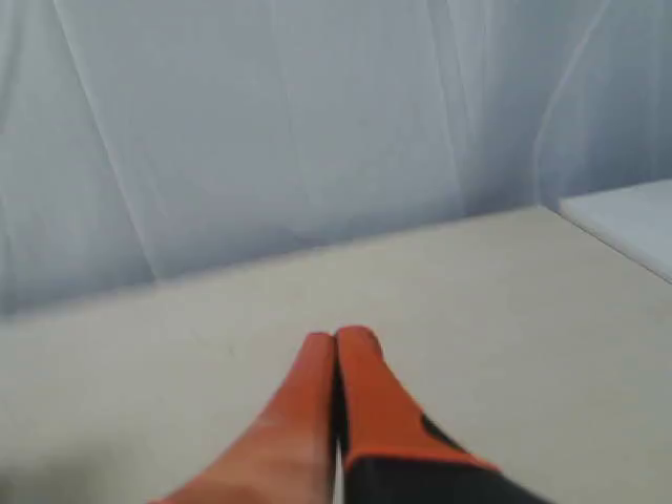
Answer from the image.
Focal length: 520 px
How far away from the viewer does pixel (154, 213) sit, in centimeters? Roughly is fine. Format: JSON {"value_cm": 65}
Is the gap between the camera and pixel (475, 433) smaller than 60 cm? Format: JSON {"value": true}
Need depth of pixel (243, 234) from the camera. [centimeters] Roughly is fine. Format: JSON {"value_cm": 68}
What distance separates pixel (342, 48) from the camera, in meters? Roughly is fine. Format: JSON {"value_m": 0.60}
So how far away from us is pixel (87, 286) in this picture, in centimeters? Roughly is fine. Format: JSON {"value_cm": 67}
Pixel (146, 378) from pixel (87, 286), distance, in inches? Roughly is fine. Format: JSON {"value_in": 12}
